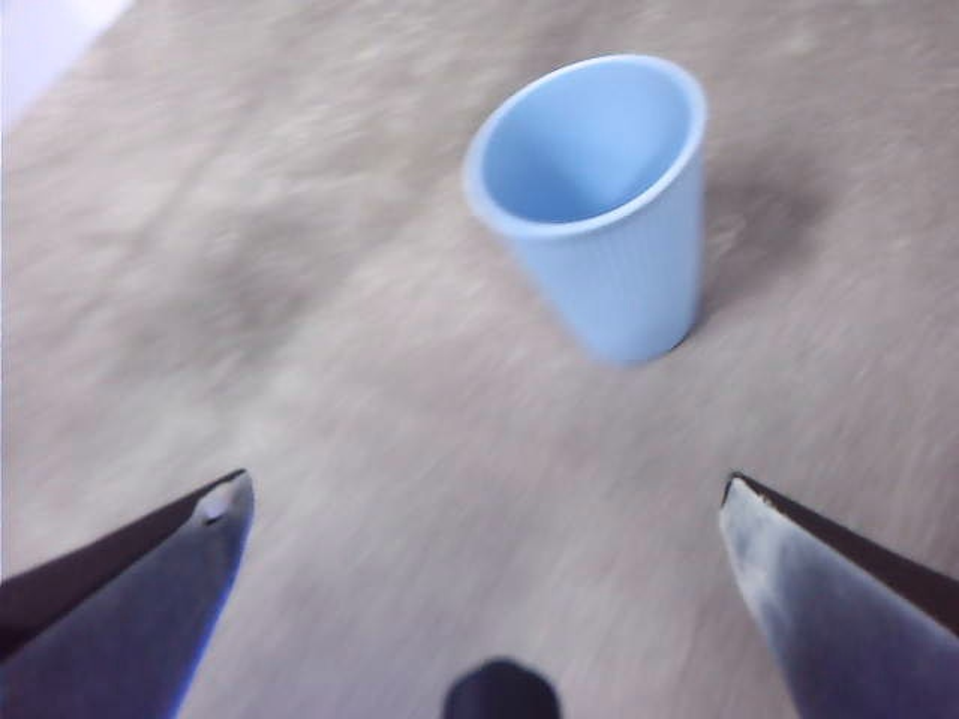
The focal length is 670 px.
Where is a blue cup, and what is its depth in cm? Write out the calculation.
Location: (585, 171)
Edges: (578, 337), (588, 60)
Span in pixels = √((588 - 578)² + (337 - 60)²) = 277 px
Physical span ≈ 11.0 cm
Distance = focal length · physical span / span in pixels = 670 · 11.0 / 277 = 26.6 cm
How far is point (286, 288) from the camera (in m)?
0.419
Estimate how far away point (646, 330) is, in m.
0.278
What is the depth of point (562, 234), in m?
0.217
